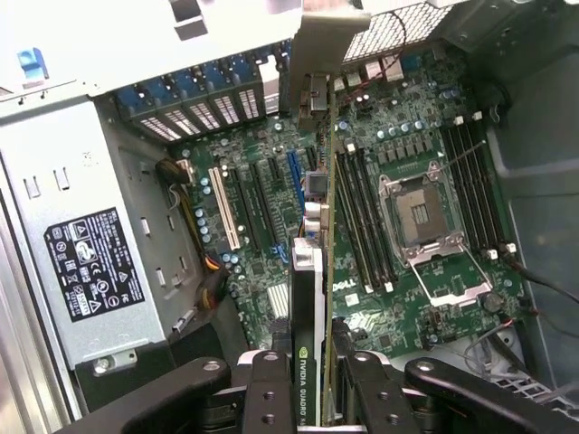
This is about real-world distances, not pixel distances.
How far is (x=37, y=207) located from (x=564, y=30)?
0.382m

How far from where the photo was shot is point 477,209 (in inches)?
14.96

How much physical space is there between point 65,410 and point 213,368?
41.5cm

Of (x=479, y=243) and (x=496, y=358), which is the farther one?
(x=496, y=358)

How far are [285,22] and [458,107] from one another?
24.0 centimetres

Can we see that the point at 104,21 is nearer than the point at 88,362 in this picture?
No

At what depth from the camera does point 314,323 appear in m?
0.130

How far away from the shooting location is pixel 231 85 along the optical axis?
0.873ft

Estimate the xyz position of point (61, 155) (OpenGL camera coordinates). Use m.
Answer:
(-0.147, 0.043, -0.229)

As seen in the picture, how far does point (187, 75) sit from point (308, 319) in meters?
0.201

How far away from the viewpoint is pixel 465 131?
1.233 feet

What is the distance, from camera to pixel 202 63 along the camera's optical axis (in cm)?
22.5

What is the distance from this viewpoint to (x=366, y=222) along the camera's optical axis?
1.240ft

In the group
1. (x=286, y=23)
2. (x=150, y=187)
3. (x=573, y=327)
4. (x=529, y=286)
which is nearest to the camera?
(x=286, y=23)

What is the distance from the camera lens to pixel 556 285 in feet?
1.110

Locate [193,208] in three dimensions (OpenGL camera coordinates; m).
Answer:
(-0.100, 0.014, -0.372)

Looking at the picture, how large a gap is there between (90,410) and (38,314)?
0.239 feet

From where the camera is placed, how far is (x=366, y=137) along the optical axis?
1.239ft

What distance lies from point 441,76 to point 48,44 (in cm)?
42.7

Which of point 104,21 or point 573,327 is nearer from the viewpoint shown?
point 573,327

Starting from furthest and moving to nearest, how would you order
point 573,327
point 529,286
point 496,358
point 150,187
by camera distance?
point 496,358 → point 529,286 → point 573,327 → point 150,187

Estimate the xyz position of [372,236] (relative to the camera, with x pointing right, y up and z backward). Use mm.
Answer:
(89, -16, -379)

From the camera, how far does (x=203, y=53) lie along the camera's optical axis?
0.732 ft
